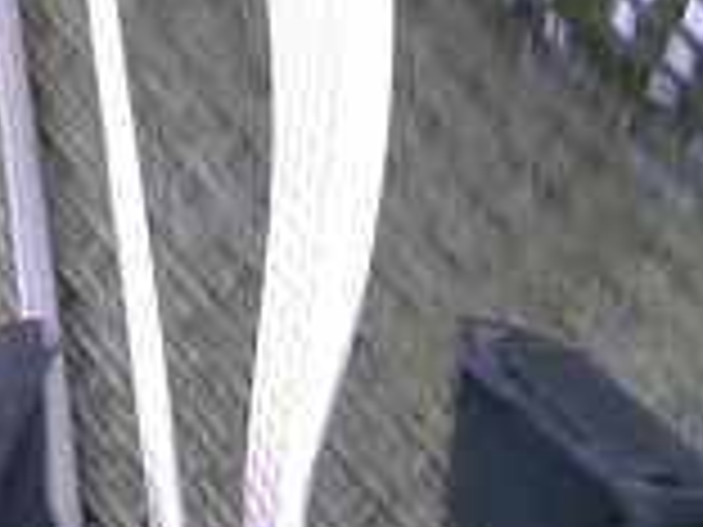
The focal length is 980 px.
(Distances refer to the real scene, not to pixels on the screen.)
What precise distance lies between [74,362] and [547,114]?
110 millimetres

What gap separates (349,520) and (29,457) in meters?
0.111

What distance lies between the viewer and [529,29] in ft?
0.716

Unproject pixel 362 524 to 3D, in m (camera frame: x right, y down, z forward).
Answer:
(0.002, 0.049, 0.185)

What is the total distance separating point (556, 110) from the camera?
0.215 m

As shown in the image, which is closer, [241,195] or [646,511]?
[646,511]

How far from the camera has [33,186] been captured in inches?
8.25

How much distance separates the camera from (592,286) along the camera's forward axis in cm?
20.3

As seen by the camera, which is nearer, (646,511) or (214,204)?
(646,511)

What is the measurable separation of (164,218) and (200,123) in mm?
23

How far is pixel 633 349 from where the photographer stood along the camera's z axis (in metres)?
0.198

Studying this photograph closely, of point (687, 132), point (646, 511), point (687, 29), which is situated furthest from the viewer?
point (687, 132)

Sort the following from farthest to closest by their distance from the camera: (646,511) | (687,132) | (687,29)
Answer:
(687,132) > (687,29) > (646,511)

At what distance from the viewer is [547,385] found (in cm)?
9.2

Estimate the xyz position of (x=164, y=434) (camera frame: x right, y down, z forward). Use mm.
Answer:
(-37, 34, 191)

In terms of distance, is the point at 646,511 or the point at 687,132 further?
the point at 687,132

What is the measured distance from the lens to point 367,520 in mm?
185

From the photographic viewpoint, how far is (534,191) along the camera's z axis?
209mm

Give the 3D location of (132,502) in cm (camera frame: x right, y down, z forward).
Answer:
(-4.3, 4.7, 18.6)

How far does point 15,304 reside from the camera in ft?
0.653

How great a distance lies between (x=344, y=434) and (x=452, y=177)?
0.058 metres

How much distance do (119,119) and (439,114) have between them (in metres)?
0.069

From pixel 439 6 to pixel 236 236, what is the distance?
0.220 ft
